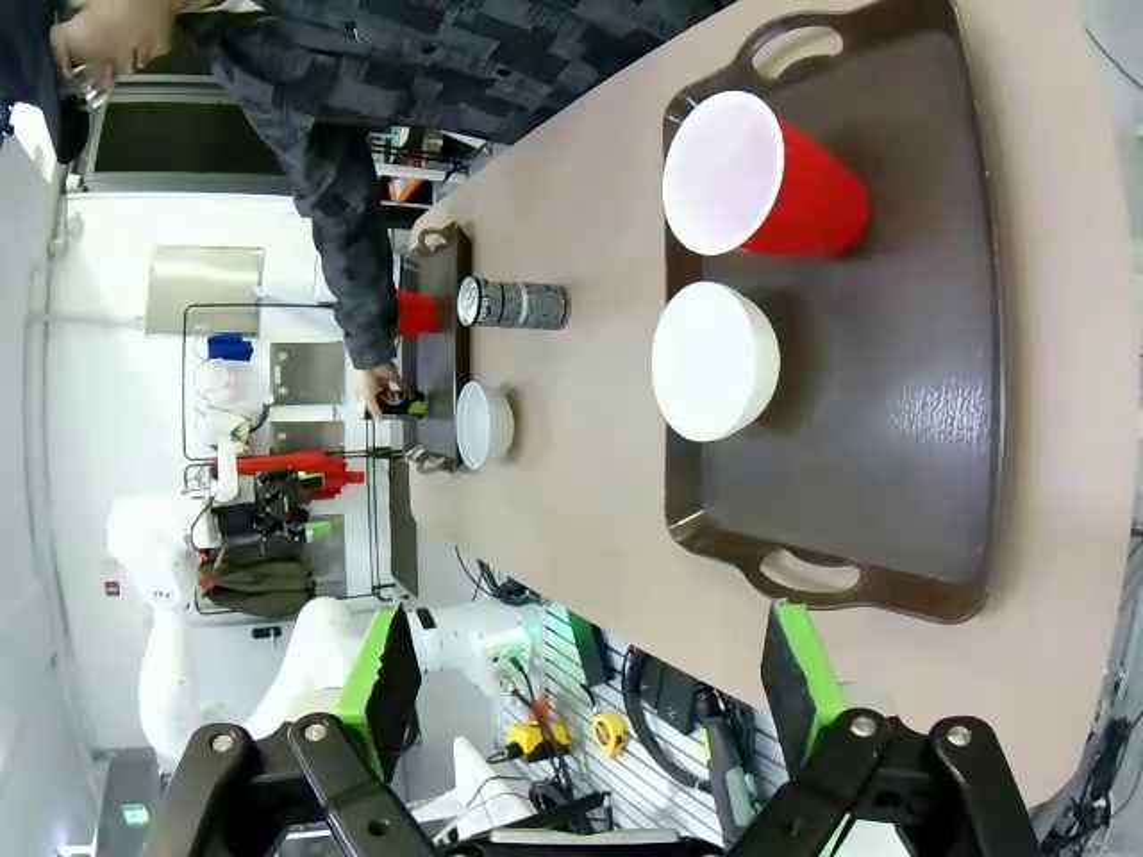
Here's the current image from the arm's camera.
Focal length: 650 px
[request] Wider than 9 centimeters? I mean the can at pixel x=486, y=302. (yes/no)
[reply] no
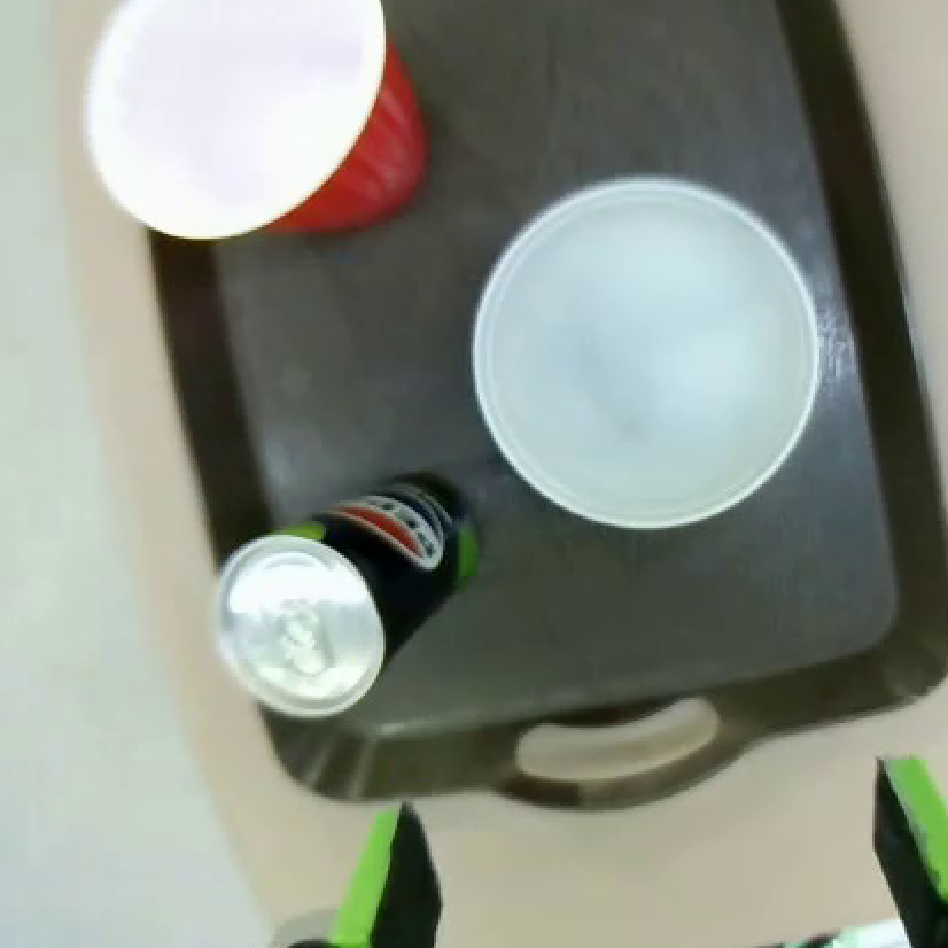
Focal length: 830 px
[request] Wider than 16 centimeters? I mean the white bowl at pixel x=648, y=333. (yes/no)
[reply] no
